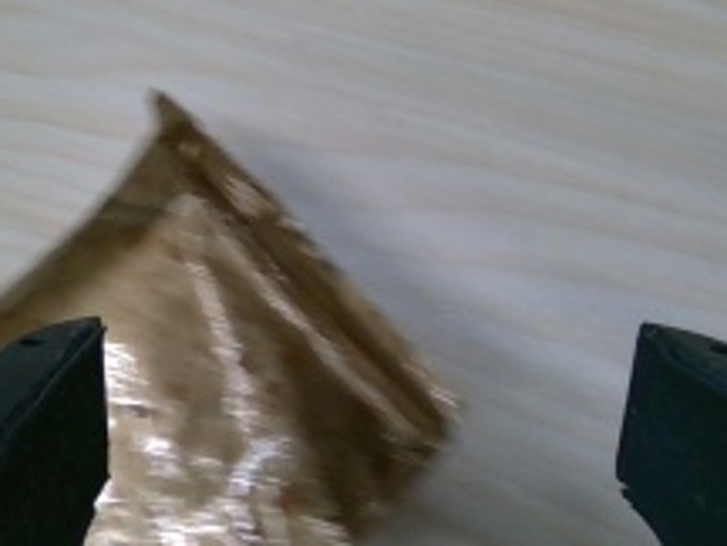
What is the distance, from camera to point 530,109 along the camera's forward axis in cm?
16.9

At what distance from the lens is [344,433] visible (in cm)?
14.0

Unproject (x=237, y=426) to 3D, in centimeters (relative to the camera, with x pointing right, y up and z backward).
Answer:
(-2.5, -3.1, -14.4)

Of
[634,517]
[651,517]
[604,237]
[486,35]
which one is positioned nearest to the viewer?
[651,517]

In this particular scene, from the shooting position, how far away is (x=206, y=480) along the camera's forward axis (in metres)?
0.142

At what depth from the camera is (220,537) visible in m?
0.138

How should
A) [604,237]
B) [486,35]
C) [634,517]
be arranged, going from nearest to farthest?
[634,517], [604,237], [486,35]

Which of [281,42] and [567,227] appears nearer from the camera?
[567,227]

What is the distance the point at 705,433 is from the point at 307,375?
0.078m

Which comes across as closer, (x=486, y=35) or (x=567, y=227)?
(x=567, y=227)

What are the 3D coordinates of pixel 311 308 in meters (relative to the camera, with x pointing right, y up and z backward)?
(-0.011, -0.007, -0.147)

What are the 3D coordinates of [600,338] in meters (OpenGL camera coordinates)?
(0.046, -0.013, -0.147)

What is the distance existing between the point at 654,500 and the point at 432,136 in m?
0.101

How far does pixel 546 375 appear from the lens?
14.6cm

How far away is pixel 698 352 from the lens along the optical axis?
0.289 feet

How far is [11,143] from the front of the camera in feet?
0.645

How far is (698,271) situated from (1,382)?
0.127 meters

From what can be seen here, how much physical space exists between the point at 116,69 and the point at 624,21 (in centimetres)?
12.9

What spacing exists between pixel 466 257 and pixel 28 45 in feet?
0.481

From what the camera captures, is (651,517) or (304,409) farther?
(304,409)

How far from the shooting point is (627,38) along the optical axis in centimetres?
17.1

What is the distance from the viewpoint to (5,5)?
0.723ft

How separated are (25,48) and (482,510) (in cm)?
18.0
